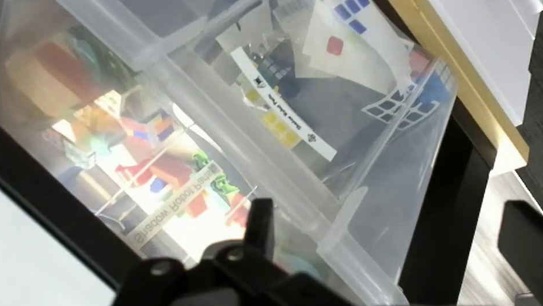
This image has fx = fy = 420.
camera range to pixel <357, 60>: 39.0 centimeters.
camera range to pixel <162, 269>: 10.8 centimeters.
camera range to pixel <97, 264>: 19.7 centimeters.
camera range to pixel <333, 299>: 8.8 centimeters.
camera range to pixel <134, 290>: 10.0 centimeters.
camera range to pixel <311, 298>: 8.8 centimeters.
